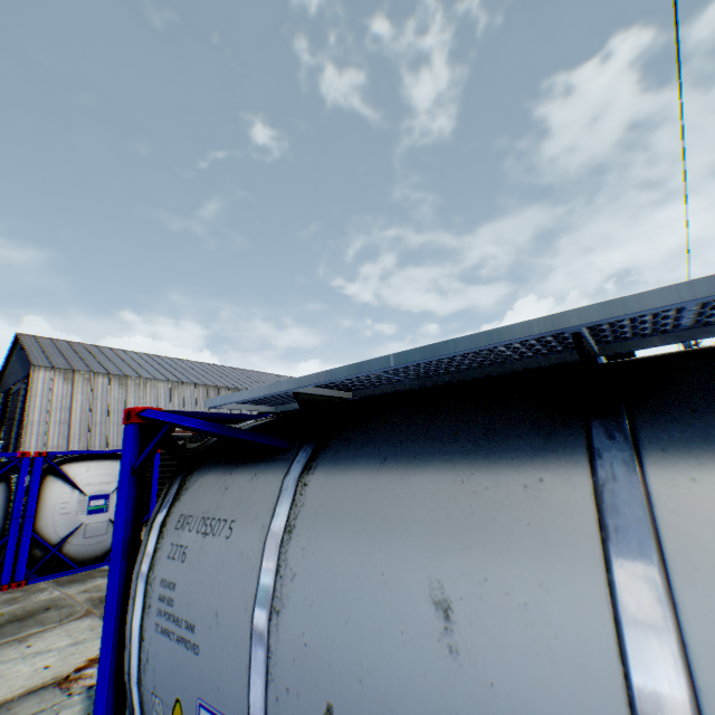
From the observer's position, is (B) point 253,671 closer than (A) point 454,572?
No

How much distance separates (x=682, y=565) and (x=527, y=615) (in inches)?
17.1

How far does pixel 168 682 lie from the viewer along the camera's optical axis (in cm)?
209

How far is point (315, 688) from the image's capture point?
144cm

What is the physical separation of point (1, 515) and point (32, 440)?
27521 mm

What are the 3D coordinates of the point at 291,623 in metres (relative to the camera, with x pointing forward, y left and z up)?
(1.59, 0.30, -1.19)

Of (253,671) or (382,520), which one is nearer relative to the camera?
(382,520)

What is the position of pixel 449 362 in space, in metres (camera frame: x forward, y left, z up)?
(1.79, -0.46, -0.03)

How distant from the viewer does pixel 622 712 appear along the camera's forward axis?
0.89 m

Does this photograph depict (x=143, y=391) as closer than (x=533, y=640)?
No

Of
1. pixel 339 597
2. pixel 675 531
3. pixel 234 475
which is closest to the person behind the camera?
pixel 675 531

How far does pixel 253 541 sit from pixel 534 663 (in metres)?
1.41

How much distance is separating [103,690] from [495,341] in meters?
3.50

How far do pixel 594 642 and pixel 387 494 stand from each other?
2.69 feet

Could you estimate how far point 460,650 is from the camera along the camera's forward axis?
1.16 meters

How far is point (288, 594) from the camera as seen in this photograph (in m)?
1.66

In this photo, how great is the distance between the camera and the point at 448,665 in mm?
1162

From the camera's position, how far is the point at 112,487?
9984 millimetres

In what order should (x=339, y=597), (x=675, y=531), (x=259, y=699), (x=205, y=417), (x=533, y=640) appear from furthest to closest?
(x=205, y=417) > (x=259, y=699) > (x=339, y=597) > (x=533, y=640) > (x=675, y=531)

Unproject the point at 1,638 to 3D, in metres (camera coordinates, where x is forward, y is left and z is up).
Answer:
(5.71, 5.69, -4.49)

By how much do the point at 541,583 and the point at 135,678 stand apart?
2.74 m

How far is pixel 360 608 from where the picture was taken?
1.42 meters

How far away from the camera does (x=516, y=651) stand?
1.07 meters
